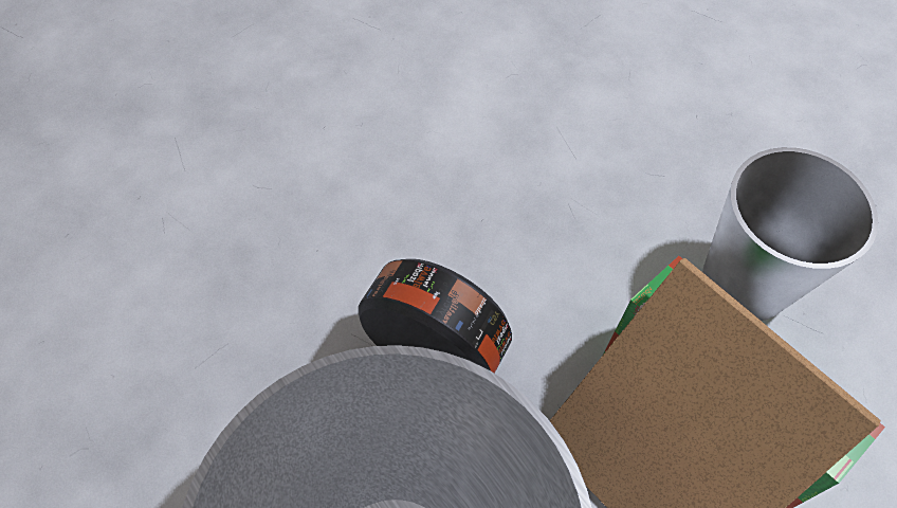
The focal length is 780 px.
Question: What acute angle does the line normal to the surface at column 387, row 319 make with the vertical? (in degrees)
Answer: 90

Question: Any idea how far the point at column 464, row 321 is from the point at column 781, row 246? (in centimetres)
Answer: 23

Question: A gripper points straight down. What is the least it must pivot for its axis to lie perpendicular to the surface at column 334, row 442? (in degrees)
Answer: 52

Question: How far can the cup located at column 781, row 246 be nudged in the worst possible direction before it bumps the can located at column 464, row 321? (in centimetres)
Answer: 14

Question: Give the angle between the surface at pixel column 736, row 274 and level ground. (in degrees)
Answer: 82

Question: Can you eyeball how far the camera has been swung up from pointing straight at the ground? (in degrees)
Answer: 30

